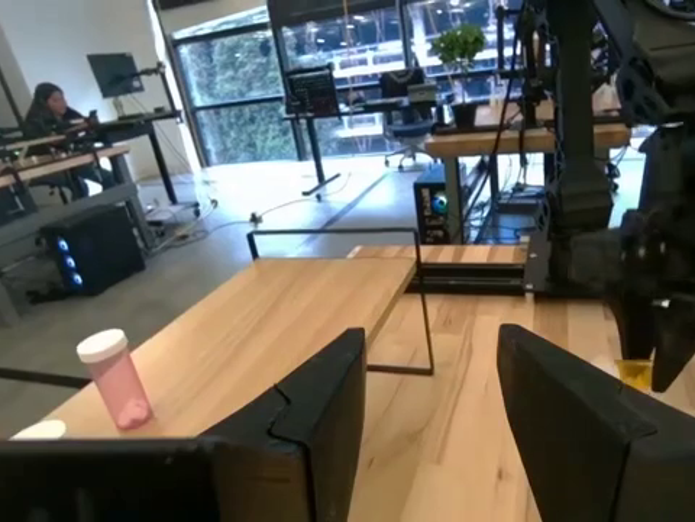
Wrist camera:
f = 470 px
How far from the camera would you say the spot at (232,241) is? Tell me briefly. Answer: 3.77 m from the camera.
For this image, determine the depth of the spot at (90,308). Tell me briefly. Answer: Roughly 3.04 m.
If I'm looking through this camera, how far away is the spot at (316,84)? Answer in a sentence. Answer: It's 4.11 m away.
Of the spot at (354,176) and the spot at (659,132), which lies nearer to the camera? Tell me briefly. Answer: The spot at (659,132), it seems.
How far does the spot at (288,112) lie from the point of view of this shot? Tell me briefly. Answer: 4.29 m or so.
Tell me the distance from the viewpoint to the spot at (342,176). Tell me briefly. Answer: 4.67 m.
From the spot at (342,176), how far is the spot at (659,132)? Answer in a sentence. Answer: I'd say 4.38 m.
